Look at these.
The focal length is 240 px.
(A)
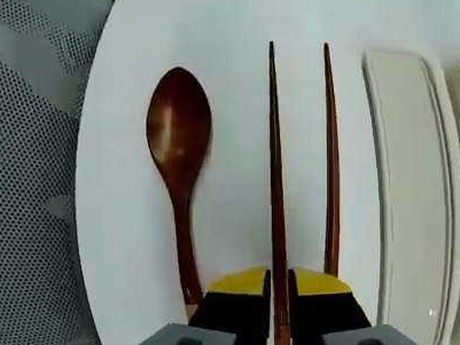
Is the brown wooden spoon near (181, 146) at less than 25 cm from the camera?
yes
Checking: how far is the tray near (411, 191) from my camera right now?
11.3 cm
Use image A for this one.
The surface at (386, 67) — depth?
12.5 cm
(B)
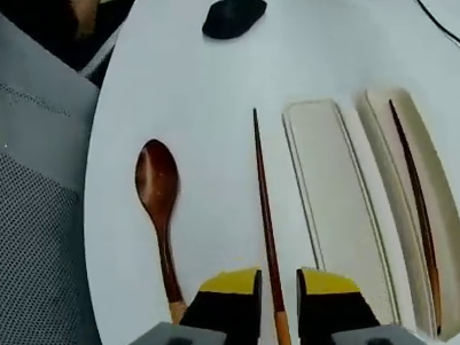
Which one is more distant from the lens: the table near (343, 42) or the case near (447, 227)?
the table
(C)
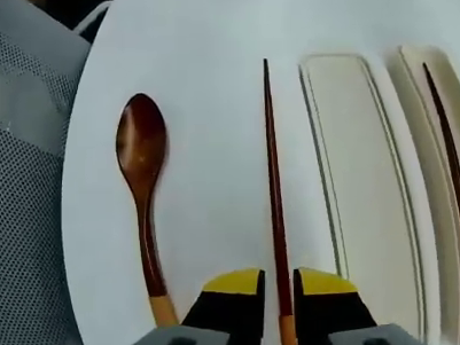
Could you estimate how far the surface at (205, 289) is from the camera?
8.7 cm
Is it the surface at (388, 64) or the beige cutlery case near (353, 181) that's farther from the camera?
the surface at (388, 64)
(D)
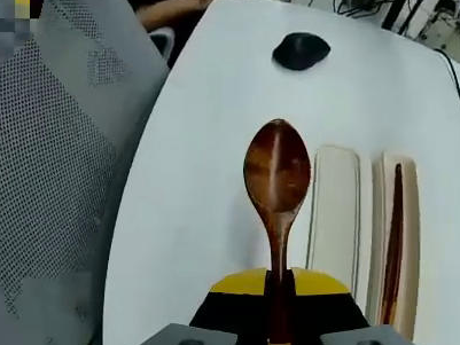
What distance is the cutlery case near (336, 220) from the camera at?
23.2 cm
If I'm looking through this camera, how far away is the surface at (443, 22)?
198.5 cm
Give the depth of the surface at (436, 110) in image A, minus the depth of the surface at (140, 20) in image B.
-21.5 cm
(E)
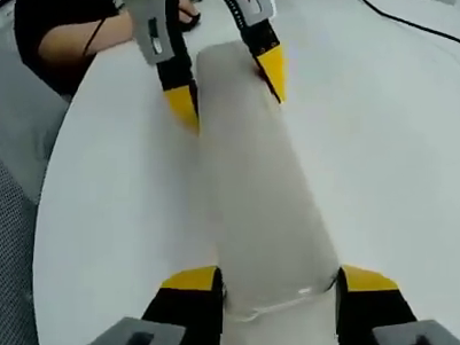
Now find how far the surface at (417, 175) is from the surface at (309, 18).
31.4 cm
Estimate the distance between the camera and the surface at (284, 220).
11.1 cm
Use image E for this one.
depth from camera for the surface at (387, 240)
12.8 cm
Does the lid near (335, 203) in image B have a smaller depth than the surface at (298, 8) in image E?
yes
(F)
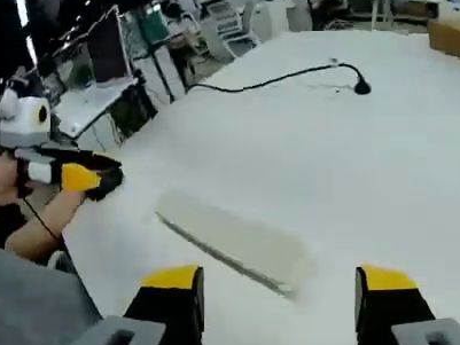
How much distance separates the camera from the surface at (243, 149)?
42.2 cm
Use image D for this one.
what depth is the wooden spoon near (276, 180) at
13.7 cm
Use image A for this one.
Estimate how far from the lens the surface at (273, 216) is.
12.6 cm
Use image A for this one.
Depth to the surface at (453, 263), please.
9.9 cm
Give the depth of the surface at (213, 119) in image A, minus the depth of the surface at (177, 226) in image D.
-9.5 cm
